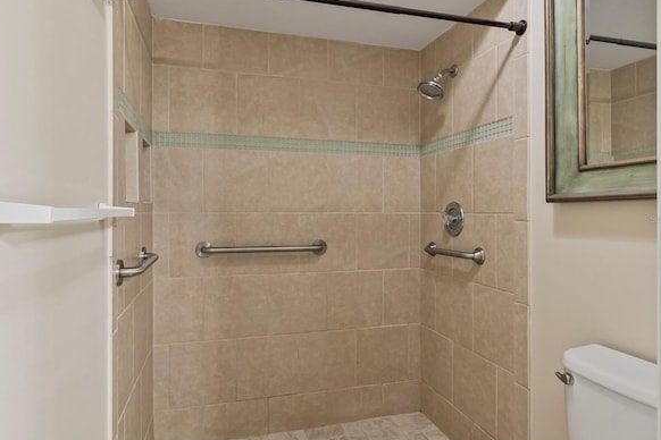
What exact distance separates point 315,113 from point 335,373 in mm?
1429

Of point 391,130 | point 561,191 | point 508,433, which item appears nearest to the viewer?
point 561,191

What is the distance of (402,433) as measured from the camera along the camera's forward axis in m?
2.03

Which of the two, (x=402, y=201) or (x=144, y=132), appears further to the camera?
(x=402, y=201)

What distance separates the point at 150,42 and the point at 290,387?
1.86 m

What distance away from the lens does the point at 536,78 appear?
1.43 metres

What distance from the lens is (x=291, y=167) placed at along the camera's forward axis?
6.74 feet

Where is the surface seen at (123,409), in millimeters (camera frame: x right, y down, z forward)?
(-657, 603, 1218)

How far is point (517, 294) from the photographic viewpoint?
5.01 feet

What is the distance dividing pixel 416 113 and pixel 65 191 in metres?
1.91

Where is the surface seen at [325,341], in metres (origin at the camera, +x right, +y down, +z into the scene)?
(-0.03, 0.67, 2.11)

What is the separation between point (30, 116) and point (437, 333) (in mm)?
1971

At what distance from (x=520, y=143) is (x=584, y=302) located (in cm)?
62

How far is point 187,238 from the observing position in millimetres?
1914

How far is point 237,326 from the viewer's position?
78.2 inches

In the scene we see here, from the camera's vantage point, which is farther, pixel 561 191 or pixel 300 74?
pixel 300 74

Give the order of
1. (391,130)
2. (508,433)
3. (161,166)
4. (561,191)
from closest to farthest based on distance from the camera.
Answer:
(561,191), (508,433), (161,166), (391,130)

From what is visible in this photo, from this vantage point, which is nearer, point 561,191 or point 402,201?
point 561,191

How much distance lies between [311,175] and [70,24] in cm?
140

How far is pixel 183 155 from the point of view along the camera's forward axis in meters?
1.90

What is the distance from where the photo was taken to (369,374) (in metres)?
2.18

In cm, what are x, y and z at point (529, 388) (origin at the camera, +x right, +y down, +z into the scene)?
(76, 64, 147)

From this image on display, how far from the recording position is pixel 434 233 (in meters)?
2.12
